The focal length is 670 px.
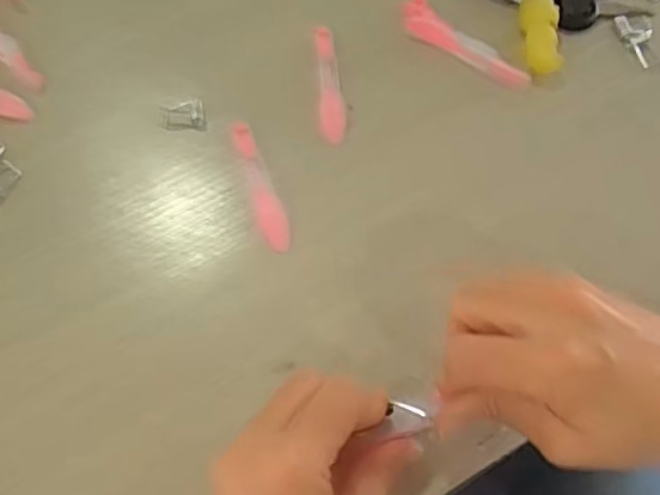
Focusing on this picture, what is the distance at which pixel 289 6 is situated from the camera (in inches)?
16.37

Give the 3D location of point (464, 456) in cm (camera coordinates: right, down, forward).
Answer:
(6.2, 9.6, 30.8)

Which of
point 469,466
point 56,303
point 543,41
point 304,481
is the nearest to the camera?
point 304,481

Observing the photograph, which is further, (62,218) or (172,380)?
(62,218)

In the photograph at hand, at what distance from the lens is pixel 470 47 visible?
0.40 meters

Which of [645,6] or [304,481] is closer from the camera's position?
[304,481]

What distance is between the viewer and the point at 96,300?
1.100ft

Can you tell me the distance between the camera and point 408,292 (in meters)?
0.34

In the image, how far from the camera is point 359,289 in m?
0.34

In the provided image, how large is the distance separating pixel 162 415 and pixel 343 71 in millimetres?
217

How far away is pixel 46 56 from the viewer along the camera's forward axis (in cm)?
39.9

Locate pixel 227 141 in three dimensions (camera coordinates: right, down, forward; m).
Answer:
(-0.057, -0.059, 0.375)

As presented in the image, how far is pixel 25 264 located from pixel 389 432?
20.4 cm

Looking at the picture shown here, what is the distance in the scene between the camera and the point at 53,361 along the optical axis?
0.33 metres

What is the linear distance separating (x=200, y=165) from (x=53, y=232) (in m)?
0.09

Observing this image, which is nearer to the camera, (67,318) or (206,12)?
(67,318)

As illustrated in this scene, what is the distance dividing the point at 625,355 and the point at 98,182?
273 mm

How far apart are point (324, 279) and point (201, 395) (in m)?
0.08

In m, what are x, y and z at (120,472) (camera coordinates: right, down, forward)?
(-0.095, 0.102, 0.305)

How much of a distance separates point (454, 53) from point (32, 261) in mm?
264

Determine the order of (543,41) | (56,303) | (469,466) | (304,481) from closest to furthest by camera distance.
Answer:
(304,481) → (469,466) → (56,303) → (543,41)

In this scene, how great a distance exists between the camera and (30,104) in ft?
1.27

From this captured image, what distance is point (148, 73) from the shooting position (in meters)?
0.40
